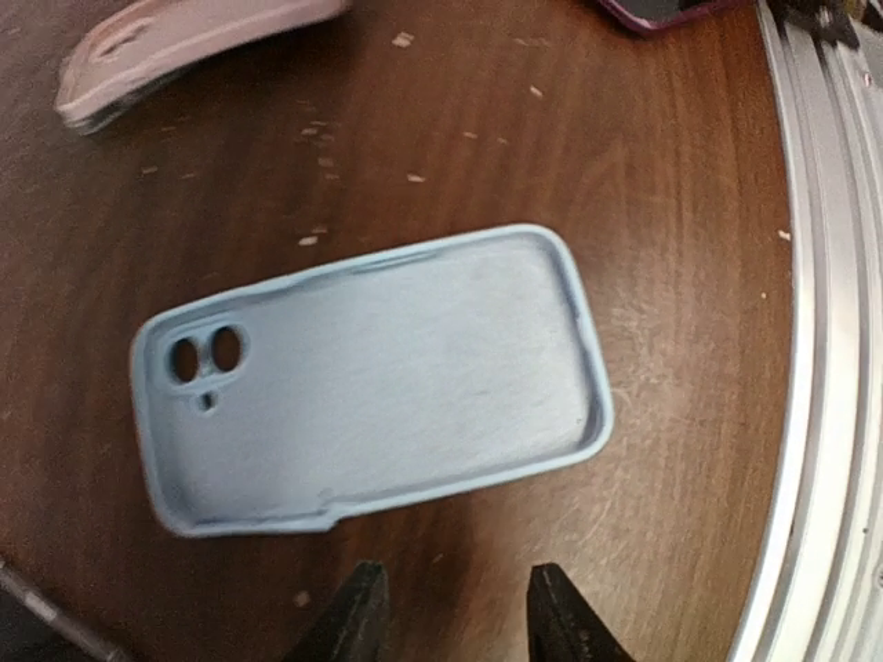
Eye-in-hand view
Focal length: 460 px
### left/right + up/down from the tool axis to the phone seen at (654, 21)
Right: 9.2 cm and up: 15.7 cm.

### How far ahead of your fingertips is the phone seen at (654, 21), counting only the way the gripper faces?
15.4 cm.

